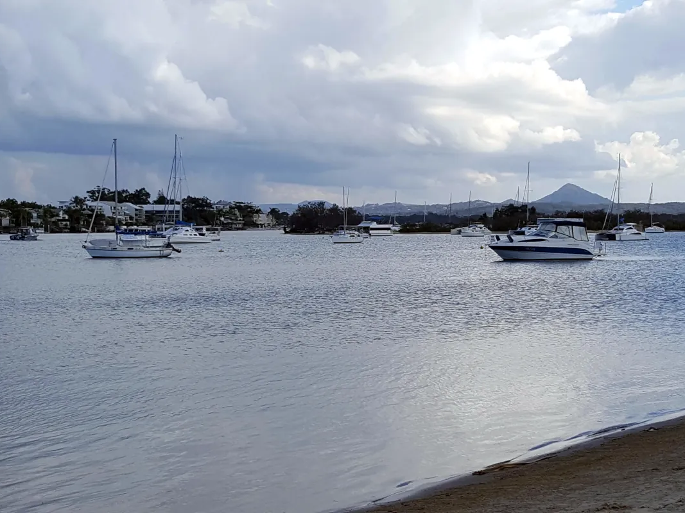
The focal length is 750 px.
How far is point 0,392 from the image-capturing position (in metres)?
14.4

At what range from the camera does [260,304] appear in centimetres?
3118

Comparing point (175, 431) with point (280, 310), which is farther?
point (280, 310)

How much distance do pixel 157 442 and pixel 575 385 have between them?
828 cm

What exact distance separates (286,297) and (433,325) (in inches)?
437

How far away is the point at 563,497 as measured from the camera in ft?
24.7

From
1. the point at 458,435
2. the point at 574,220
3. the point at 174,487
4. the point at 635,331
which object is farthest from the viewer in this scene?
the point at 574,220

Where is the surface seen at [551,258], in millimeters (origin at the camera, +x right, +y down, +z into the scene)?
(15131, 168, 55220)

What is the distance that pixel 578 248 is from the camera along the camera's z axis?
55.8m

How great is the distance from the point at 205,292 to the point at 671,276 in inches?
1150

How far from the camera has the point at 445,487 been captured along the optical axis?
8.74m

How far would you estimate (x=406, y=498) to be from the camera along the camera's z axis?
27.6 feet

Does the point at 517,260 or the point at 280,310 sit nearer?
the point at 280,310

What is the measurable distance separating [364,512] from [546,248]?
4930cm

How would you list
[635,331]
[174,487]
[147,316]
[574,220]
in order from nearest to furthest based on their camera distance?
[174,487] < [635,331] < [147,316] < [574,220]

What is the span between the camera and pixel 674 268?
5587cm

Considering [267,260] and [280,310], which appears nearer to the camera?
[280,310]

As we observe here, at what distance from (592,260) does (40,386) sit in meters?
54.2

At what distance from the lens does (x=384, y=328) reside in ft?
77.3

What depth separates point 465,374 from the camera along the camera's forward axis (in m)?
16.2

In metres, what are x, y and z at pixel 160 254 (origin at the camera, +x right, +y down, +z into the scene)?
(-16.44, -0.14, 66.93)

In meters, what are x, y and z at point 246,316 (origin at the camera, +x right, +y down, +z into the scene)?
(-3.47, 2.17, 26.90)

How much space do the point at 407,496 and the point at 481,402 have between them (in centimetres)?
539
